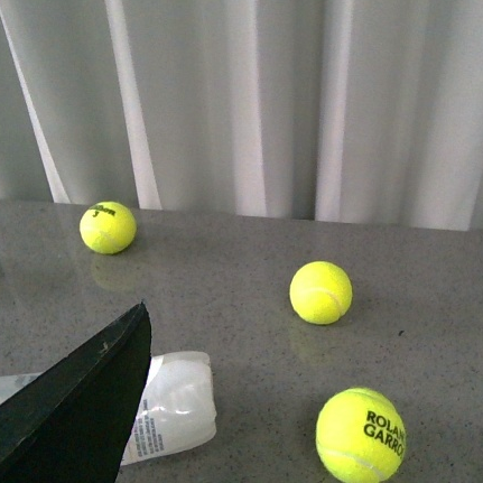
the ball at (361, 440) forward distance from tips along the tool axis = 11.7 centimeters
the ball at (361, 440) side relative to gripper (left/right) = right
